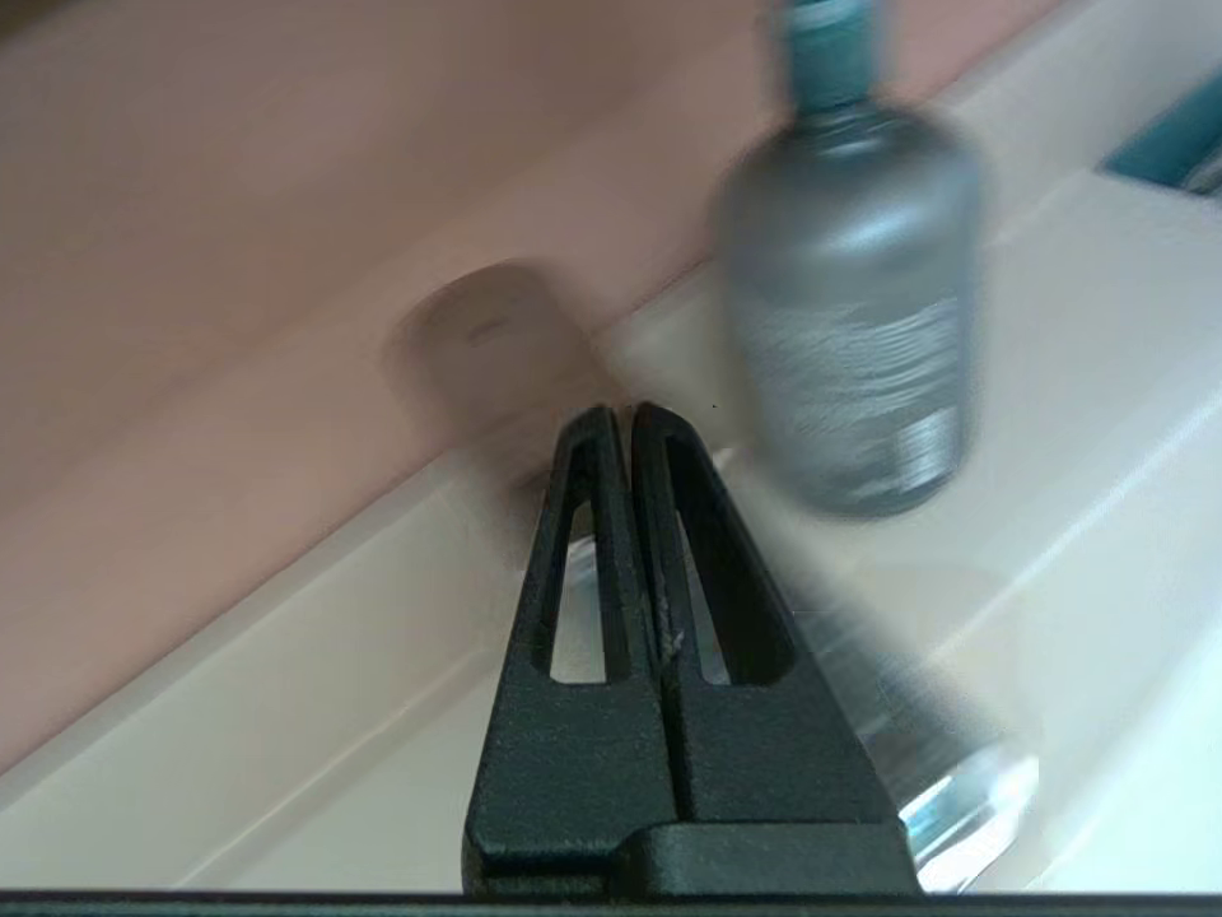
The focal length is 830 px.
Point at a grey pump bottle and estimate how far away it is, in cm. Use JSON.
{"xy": [847, 208], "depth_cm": 21.7}
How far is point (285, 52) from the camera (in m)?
0.208
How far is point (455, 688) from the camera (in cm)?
33.7
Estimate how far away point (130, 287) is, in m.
0.218
